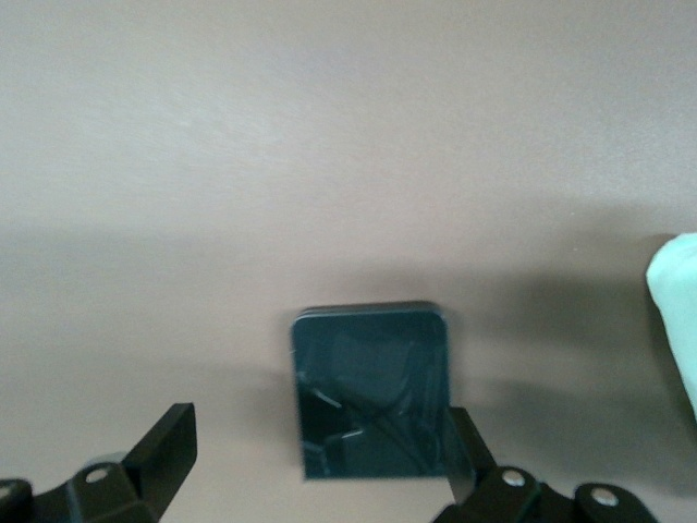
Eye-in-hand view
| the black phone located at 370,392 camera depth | 8 in. |
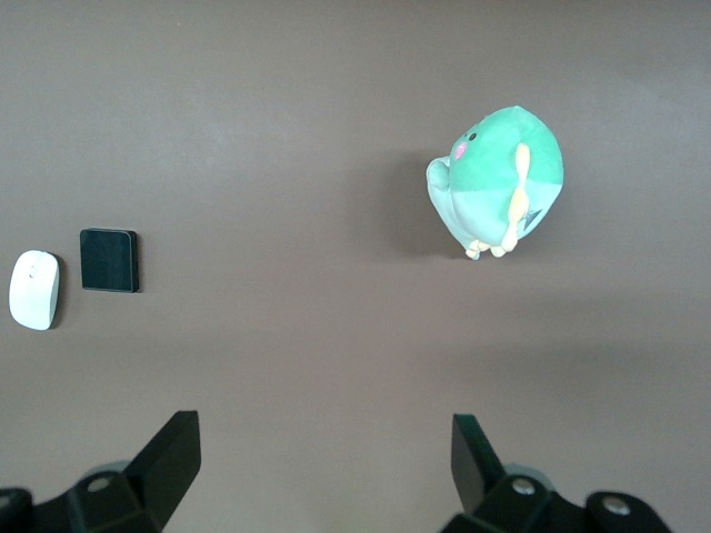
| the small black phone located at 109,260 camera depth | 23 in. |
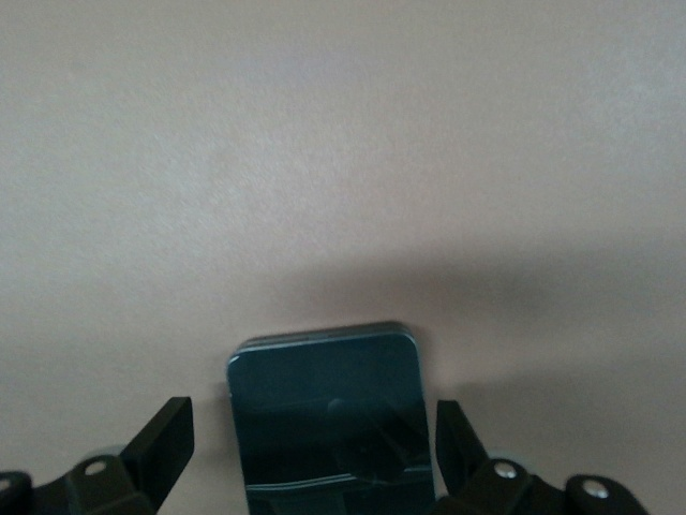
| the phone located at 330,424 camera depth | 6 in. |
